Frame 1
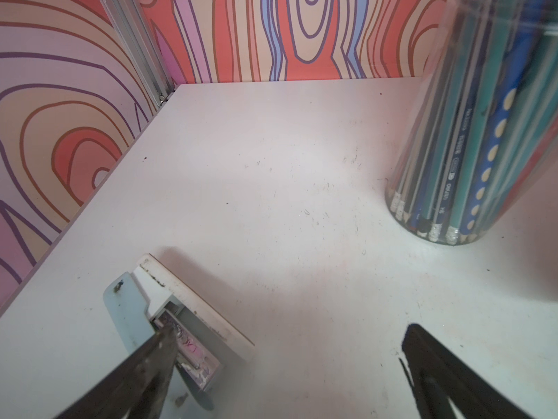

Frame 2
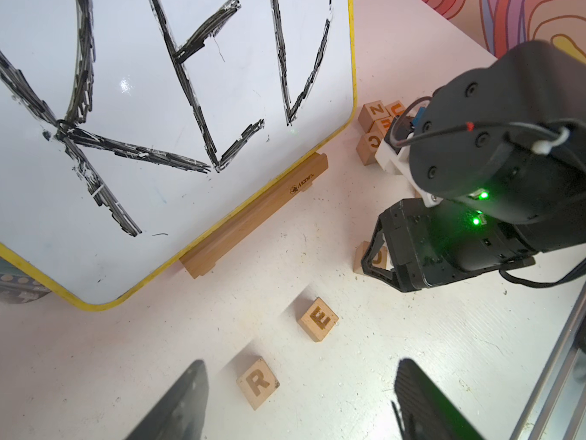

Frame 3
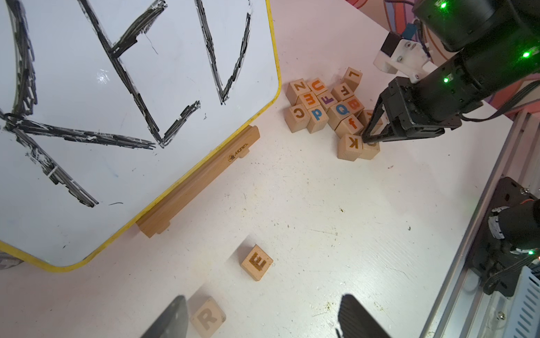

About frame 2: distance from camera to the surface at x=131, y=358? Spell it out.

Two hundred ninety millimetres

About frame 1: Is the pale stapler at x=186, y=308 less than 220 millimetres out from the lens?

Yes

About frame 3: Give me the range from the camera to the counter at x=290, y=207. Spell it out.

Three hundred fifty-one millimetres

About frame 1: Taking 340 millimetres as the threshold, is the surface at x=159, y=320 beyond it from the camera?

No

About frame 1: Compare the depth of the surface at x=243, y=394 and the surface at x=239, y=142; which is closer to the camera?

The surface at x=243, y=394

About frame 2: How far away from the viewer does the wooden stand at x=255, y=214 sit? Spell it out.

Three hundred four millimetres

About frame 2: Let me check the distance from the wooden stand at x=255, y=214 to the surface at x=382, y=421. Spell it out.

Two hundred thirty-five millimetres

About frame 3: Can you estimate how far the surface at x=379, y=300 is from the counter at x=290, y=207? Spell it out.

One hundred sixty-eight millimetres

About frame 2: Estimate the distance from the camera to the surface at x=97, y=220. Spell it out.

Two hundred seventeen millimetres

